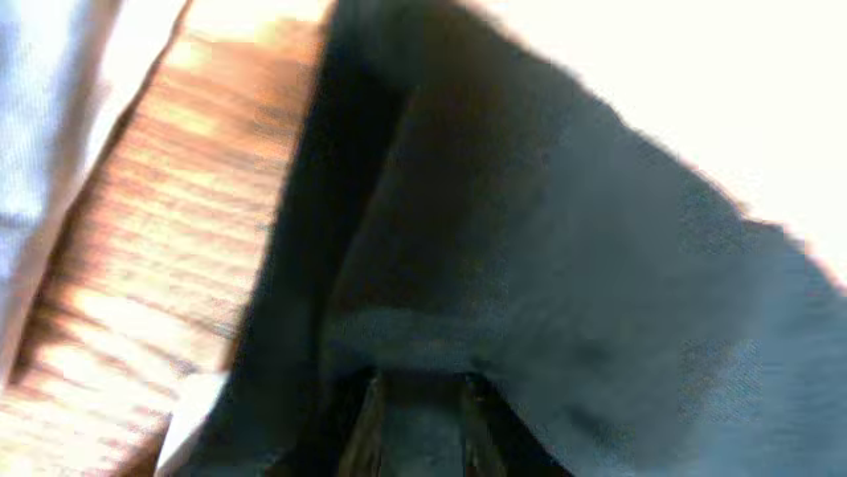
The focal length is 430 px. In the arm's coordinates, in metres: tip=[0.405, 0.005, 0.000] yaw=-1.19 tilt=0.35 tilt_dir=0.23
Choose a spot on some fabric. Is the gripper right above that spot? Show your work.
Fabric: at (81, 47)
Where the gripper would land: (420, 382)
Error right in the picture ≈ -0.061 m
Error up in the picture ≈ 0.069 m
Picture right, in the arm's axes = (cos(yaw), sin(yaw)) = (cos(-1.19), sin(-1.19)) = (0.372, -0.928)
Picture up, in the arm's axes = (-sin(yaw), cos(yaw)) = (0.928, 0.372)
Move = error right × picture right + error up × picture up = -0.061 × (0.372, -0.928) + 0.069 × (0.928, 0.372) = (0.041, 0.082) m
New position = tip + move = (0.405, 0.005) + (0.041, 0.082) = (0.446, 0.087) m
Length of the move = √(0.041² + 0.082²) = 0.092 m
Lined up (within 0.02 m)? 0.092 ≥ 0.02, so no
